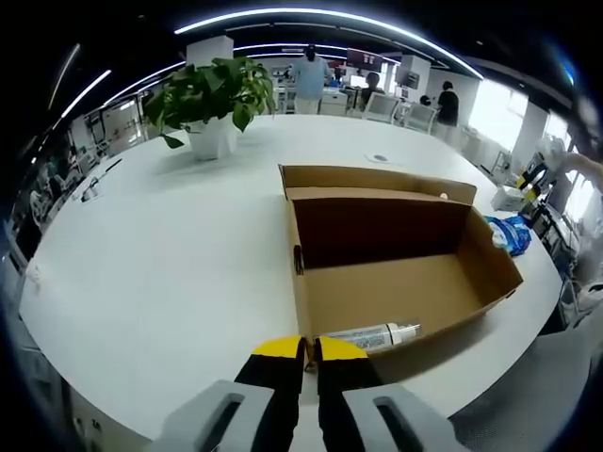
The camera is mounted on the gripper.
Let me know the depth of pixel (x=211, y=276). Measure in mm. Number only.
238
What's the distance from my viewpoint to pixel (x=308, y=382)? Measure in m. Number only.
0.162
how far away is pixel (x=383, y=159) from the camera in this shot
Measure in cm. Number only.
52.7
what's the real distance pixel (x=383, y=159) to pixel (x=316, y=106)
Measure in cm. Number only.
243.3
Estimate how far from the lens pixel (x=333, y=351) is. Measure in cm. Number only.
8.6
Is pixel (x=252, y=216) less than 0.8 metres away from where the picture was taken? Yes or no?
yes
